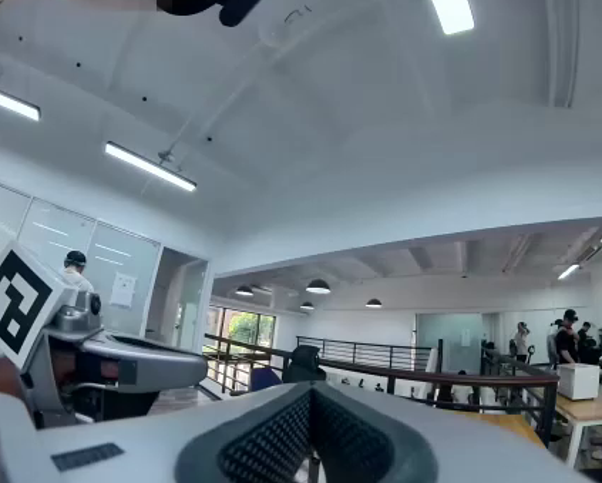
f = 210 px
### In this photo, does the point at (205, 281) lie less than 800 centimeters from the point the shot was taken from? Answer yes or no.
Yes

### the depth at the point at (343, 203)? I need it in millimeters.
About 2481 millimeters

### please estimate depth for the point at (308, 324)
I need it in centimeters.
About 726 centimeters

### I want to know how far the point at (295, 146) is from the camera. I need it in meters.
About 2.99 meters

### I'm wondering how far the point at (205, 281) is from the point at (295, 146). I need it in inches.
About 106 inches

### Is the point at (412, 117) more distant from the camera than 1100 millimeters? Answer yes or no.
Yes

